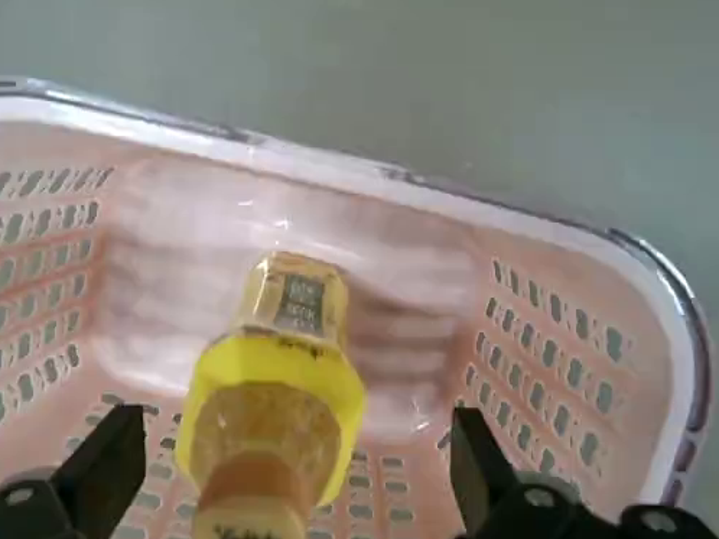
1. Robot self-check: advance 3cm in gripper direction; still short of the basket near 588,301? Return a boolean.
True
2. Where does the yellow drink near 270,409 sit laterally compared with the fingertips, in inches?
Left 0.4in
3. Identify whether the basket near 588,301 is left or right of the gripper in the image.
Right
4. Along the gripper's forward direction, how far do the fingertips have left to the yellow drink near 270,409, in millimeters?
14mm
